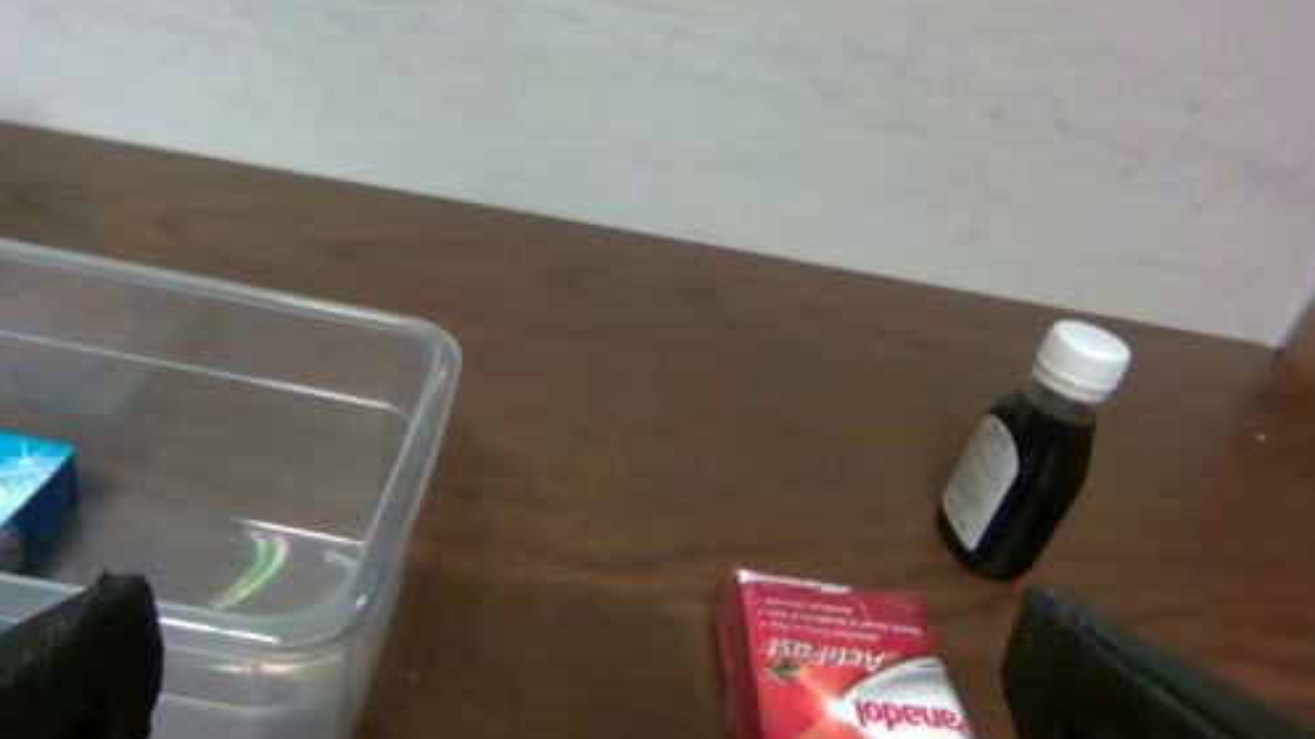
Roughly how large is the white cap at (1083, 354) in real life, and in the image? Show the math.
Physical span ≈ 2.9 cm
Edge pixels: (1063, 395), (1096, 329)
Span in pixels = sqrt((1096 - 1063)^2 + (395 - 329)^2) = 74 px
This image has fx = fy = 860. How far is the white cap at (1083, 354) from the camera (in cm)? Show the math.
Depth = focal length * physical span / span in pixels = 860 * 2.9 / 74 = 33.7 cm
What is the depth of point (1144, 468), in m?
0.467
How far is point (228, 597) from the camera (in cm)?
29.0
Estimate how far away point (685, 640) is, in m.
0.310
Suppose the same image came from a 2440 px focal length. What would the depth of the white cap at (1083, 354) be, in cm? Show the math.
Depth = focal length * physical span / span in pixels = 2440 * 2.9 / 74 = 95.6 cm
